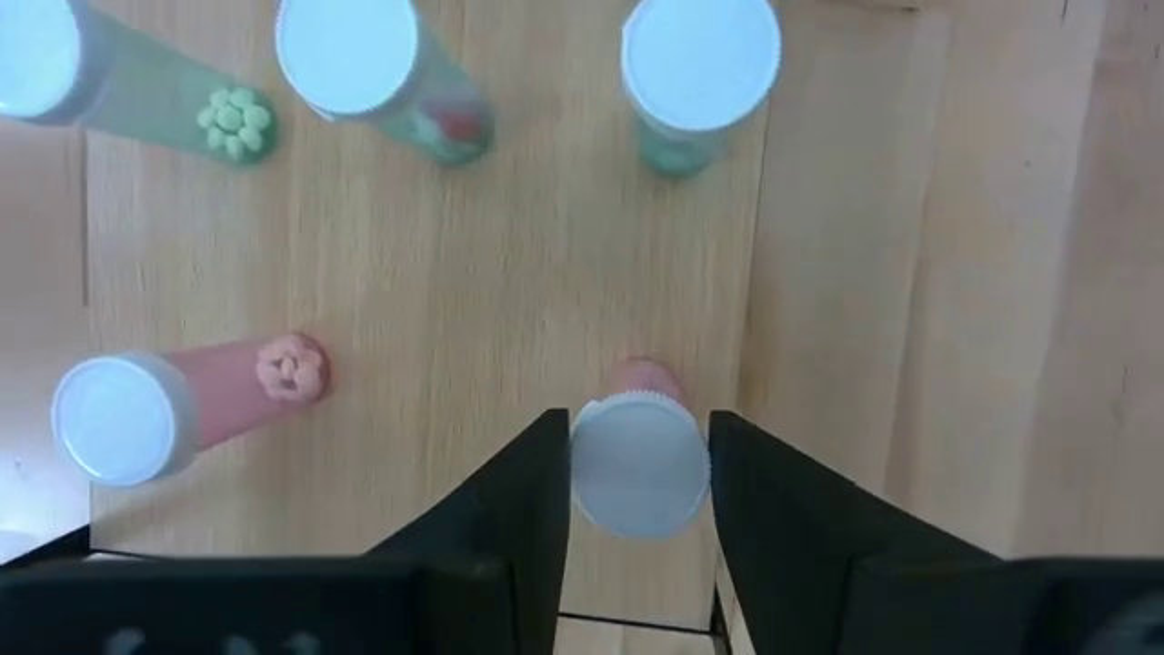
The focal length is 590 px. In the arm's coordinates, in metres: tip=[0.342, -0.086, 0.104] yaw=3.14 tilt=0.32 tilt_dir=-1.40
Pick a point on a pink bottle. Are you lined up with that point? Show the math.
Pink bottle: at (637, 457)
Going straight down, the gripper lands at: (641, 435)
Gap right in the image ≈ -0.001 m
Gap up in the image ≈ -0.004 m
Image right, in the arm's axes = (cos(yaw), sin(yaw)) = (cos(3.14), sin(3.14)) = (-1.000, 0.002)
Image up, in the arm's axes = (-sin(yaw), cos(yaw)) = (-0.002, -1.000)
Move = gap right × image right + gap up × image up = -0.001 × (-1.000, 0.002) + (-0.004) × (-0.002, -1.000) = (0.001, 0.004) m
Goal = tip + move = (0.342, -0.086) + (0.001, 0.004) = (0.343, -0.082) m
Distance to move = √(0.001² + 0.004²) = 0.004 m
Lined up (within 0.02 m)? 0.004 < 0.02, so yes
